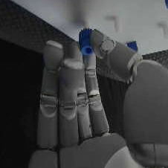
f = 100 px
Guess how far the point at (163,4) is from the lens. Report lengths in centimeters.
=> 7.1 centimeters
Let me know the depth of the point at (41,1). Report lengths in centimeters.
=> 8.9 centimeters
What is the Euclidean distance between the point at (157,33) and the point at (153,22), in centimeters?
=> 3.4 centimeters
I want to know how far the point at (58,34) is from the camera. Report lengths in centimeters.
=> 15.2 centimeters
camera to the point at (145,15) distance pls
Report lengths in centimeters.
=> 9.5 centimeters
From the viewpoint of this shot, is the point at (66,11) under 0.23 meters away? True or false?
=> true
